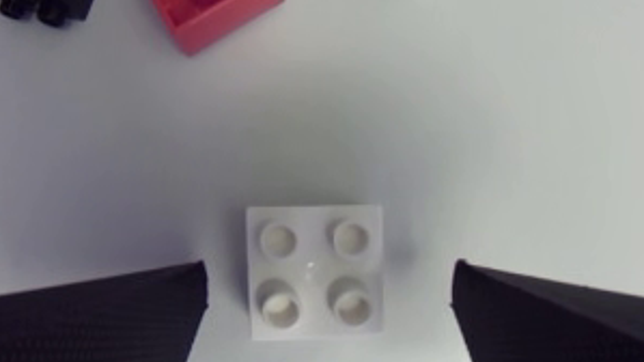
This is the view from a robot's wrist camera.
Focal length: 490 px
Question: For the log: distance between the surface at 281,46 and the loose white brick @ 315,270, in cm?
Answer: About 6.3 centimetres apart.

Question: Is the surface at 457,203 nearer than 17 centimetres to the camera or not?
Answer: Yes

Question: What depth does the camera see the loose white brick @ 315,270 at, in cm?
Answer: Its depth is about 11.1 centimetres.

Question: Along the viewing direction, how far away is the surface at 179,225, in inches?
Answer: Around 5.1 inches.

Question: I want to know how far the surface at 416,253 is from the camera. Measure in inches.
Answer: Maybe 5.2 inches.

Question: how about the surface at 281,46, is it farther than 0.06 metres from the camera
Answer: Yes

